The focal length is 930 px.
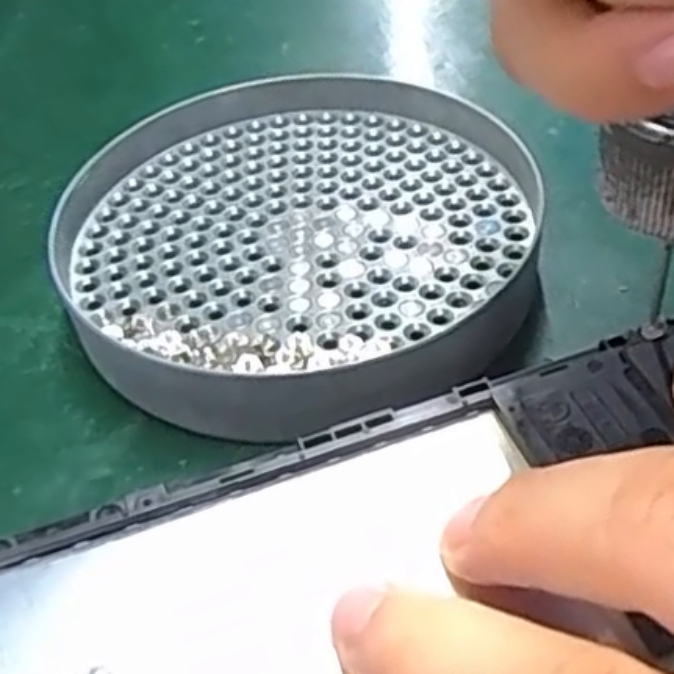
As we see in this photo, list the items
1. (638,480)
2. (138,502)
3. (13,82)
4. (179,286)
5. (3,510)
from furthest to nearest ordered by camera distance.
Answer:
(13,82)
(179,286)
(3,510)
(138,502)
(638,480)

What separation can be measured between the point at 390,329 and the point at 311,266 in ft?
0.094

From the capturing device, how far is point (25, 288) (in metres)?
0.236

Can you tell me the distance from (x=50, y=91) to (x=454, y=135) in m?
0.144

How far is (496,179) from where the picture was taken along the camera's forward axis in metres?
0.234

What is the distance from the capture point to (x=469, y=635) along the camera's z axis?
11.1 cm

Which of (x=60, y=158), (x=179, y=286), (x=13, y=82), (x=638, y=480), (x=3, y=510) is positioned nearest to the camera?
(x=638, y=480)

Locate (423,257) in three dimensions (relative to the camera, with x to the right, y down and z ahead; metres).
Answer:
(0.020, -0.018, 0.214)

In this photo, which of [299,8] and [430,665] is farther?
[299,8]

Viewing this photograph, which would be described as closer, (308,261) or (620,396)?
(620,396)

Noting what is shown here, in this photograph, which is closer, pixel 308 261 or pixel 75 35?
pixel 308 261

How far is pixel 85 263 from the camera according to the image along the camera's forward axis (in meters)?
0.224

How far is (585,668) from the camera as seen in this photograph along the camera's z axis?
0.334 feet

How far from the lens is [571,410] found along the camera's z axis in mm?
157

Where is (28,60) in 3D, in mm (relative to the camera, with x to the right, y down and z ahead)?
(-107, -97, 324)

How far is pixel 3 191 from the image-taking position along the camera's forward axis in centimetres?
26.7

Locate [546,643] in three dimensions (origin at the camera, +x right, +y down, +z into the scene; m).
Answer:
(0.024, 0.035, 0.106)

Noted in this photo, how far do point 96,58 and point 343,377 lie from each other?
0.198 meters

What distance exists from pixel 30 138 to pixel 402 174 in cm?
12.4

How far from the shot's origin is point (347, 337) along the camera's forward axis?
7.81 inches

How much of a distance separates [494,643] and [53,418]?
4.95 inches

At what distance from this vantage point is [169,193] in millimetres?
243

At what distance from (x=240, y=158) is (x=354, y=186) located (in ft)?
0.116
